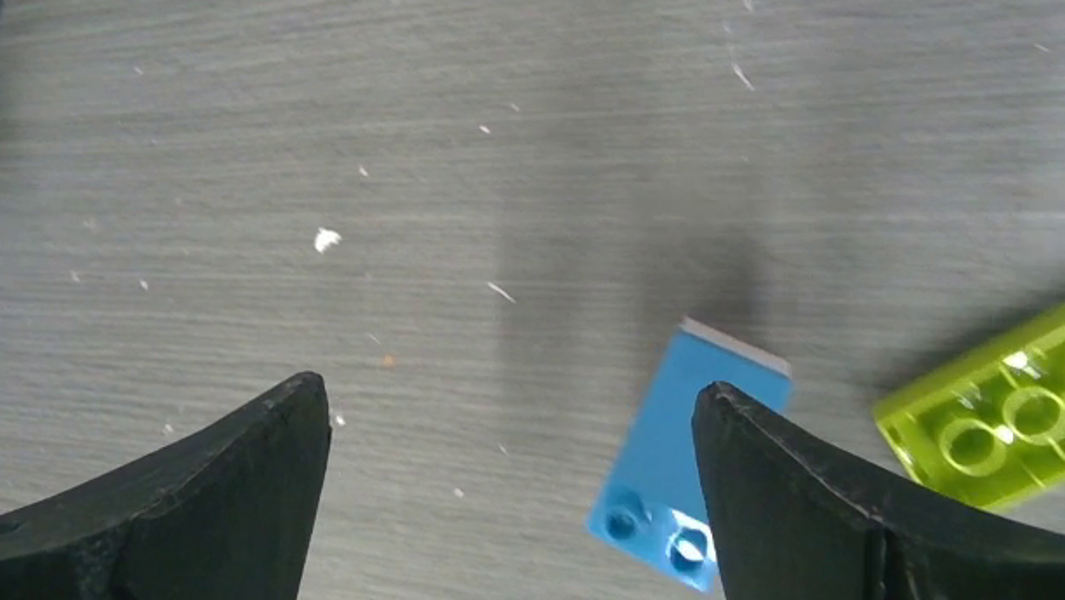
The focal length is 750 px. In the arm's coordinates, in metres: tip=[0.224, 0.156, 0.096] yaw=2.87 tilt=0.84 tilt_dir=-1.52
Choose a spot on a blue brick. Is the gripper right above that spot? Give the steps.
Blue brick: pixel (648, 515)
Spot straight below the gripper: (608, 340)
Gap right in the image ≈ 0.022 m
Gap up in the image ≈ -0.032 m
Image right, in the arm's axes = (cos(yaw), sin(yaw)) = (cos(2.87), sin(2.87)) = (-0.963, 0.268)
Image up, in the arm's axes = (-sin(yaw), cos(yaw)) = (-0.268, -0.963)
Move = gap right × image right + gap up × image up = 0.022 × (-0.963, 0.268) + (-0.032) × (-0.268, -0.963) = (-0.013, 0.037) m
Goal = tip + move = (0.224, 0.156) + (-0.013, 0.037) = (0.211, 0.193) m
Length of the move = √((-0.013)² + 0.037²) = 0.039 m
Lined up (within 0.02 m)? 0.039 ≥ 0.02, so no
